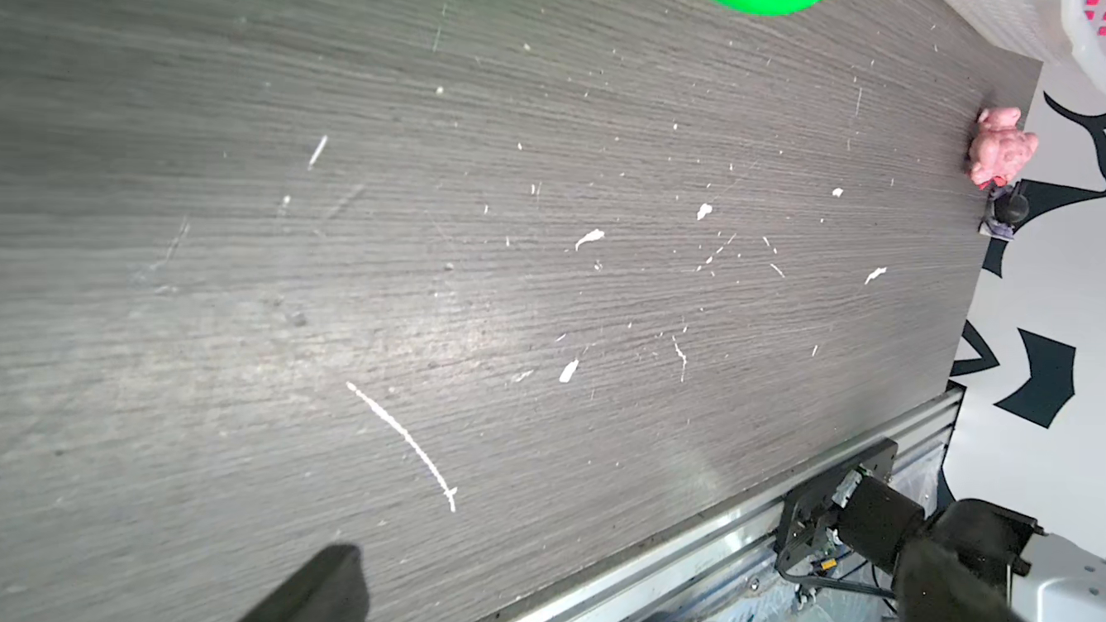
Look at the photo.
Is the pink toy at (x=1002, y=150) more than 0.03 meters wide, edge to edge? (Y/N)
Y
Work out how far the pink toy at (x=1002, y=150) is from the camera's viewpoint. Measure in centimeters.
49.2 centimeters, roughly.
